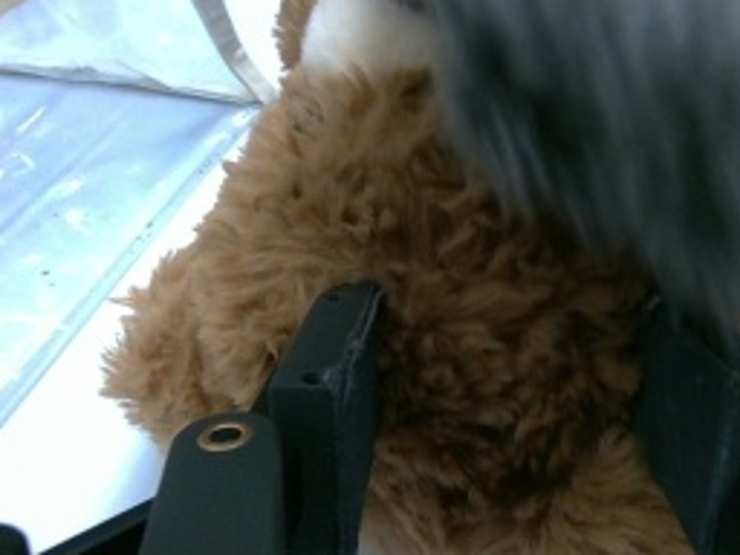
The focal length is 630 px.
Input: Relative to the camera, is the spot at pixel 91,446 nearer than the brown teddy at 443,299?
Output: no
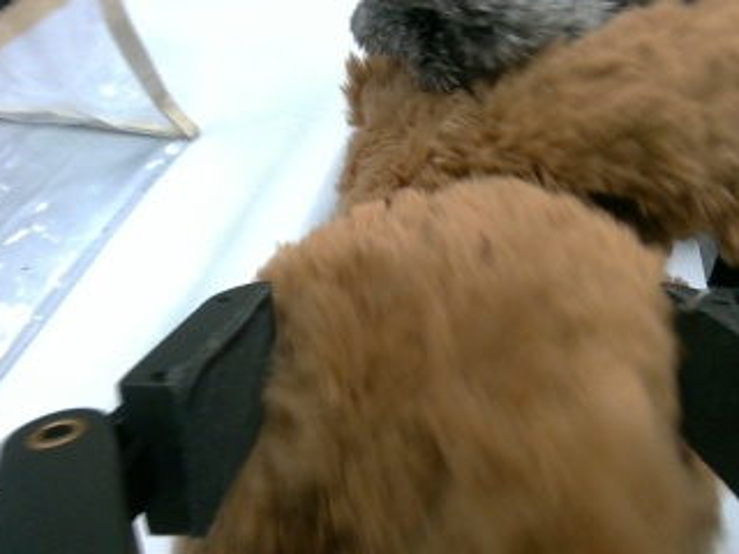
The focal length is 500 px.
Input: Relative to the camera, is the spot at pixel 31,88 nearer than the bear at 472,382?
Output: no
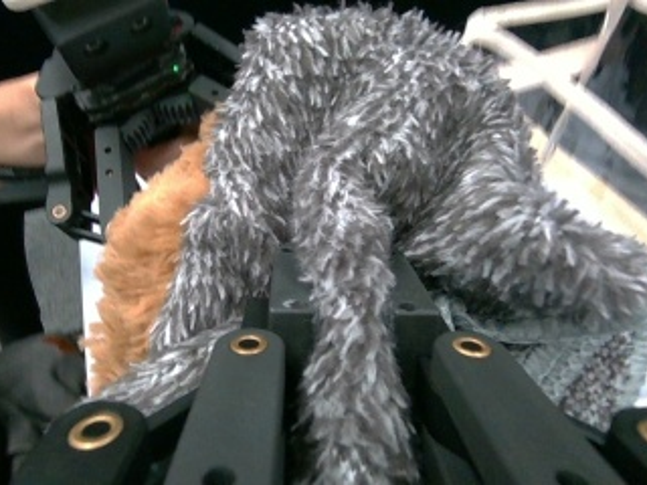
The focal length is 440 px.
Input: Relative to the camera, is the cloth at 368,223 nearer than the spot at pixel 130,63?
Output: yes
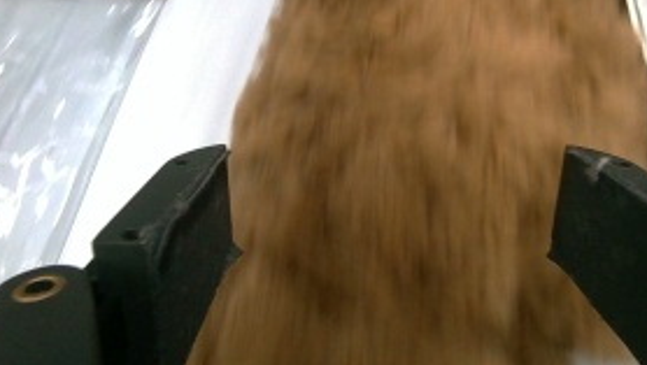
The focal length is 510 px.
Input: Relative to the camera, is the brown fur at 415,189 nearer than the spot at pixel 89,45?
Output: yes
